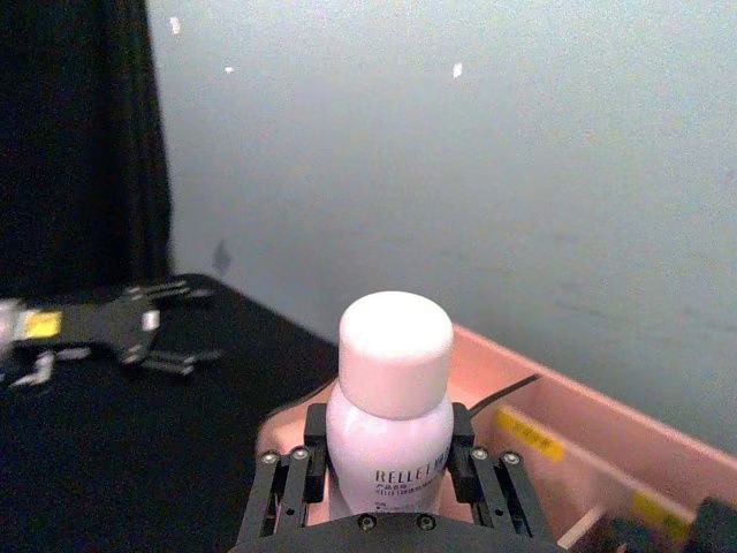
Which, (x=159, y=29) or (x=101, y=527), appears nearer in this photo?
(x=101, y=527)

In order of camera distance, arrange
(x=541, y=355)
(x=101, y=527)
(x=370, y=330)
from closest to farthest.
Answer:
(x=370, y=330), (x=101, y=527), (x=541, y=355)

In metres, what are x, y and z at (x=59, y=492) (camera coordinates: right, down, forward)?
(-0.253, 0.178, 0.371)

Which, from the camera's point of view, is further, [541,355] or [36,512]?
[541,355]

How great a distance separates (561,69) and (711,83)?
0.11m

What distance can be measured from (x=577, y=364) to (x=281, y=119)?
0.50m

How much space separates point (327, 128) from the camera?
1.934ft

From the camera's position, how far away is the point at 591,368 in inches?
16.00

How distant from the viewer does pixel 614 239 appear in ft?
1.22

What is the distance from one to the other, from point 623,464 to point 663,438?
0.118 ft

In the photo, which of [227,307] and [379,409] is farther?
[227,307]

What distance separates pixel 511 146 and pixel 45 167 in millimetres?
822

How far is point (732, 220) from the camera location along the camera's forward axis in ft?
1.03

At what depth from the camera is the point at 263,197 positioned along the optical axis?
0.72 m

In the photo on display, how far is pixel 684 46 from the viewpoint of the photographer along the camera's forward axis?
31.5 centimetres

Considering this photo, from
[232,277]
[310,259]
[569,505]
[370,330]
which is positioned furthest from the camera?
[232,277]

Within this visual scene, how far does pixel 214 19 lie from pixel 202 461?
26.06 inches

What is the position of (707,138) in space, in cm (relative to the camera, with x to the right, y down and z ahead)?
(24.1, -9.7, 31.6)

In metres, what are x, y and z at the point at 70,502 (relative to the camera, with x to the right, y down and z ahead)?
(-0.238, 0.183, 0.362)

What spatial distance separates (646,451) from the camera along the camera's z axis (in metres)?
0.29

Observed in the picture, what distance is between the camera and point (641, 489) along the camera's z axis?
24.8 cm

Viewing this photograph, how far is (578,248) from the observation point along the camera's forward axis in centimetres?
39.4
